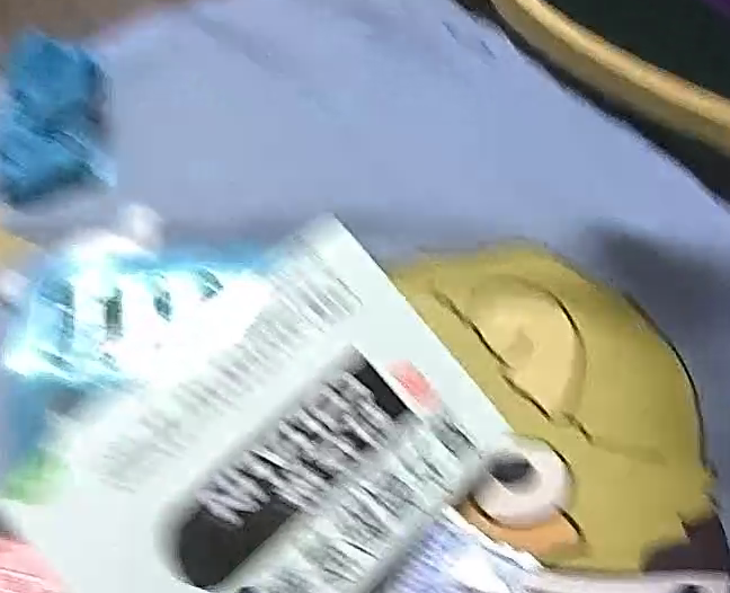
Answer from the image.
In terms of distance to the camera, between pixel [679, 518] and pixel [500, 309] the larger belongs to pixel [500, 309].
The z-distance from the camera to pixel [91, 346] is seventeen centimetres.
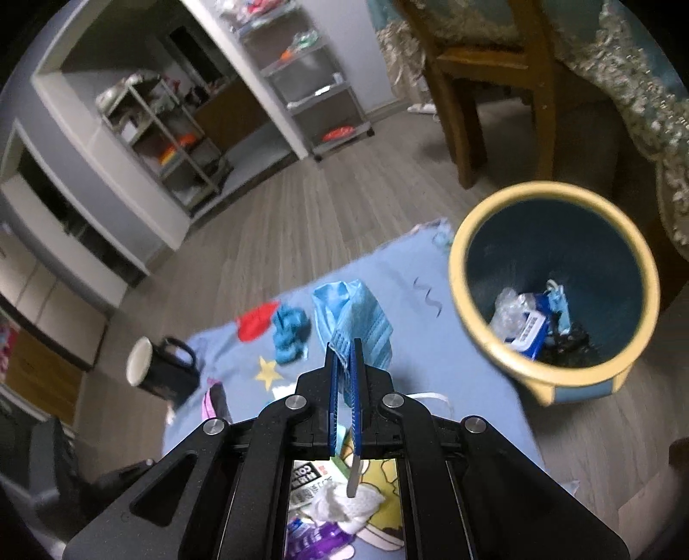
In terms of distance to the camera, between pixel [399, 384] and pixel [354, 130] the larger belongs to pixel [354, 130].
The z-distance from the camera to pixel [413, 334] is twenty-seven centimetres.
